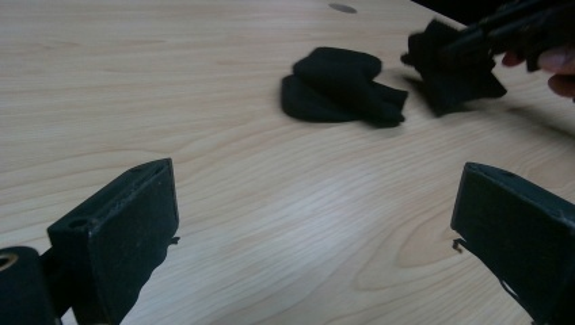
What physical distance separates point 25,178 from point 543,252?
0.675 feet

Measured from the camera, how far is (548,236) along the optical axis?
0.063 metres

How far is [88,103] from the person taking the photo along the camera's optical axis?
0.198 meters

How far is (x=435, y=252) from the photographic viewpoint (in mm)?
158

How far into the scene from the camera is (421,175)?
0.673 ft

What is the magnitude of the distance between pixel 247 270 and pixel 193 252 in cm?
2.6

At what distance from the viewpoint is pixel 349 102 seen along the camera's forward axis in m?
0.236

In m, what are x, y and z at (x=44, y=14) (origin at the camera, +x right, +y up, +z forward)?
(-0.234, 0.143, 0.282)

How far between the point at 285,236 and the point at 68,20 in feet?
0.995

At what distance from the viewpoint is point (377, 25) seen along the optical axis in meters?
0.461

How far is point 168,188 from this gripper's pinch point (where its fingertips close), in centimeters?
5.3

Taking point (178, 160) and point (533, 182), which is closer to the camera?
point (178, 160)

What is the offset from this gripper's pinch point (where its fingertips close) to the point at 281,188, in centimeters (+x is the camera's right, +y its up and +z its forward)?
(-1.3, -0.9, 6.0)

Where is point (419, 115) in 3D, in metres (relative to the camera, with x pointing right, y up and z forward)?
(0.122, 0.042, 0.268)

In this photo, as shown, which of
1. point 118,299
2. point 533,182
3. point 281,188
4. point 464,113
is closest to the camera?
point 118,299

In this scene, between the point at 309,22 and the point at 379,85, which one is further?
the point at 309,22

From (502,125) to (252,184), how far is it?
0.261m

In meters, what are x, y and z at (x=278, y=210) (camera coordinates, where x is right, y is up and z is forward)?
(-0.004, -0.027, 0.161)

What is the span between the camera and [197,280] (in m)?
0.125

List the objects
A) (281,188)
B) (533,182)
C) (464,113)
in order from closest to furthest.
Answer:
1. (281,188)
2. (533,182)
3. (464,113)

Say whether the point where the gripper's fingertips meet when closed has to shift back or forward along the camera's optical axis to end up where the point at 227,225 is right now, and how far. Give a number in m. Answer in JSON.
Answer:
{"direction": "forward", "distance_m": 0.036}

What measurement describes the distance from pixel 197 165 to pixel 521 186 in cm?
15.1

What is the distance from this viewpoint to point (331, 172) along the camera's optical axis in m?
0.190

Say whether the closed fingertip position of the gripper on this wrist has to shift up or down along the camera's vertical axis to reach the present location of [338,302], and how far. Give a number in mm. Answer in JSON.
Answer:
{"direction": "down", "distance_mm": 56}

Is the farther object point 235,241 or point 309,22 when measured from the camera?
point 309,22

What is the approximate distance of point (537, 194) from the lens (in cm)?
7.0

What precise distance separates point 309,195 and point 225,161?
0.182ft
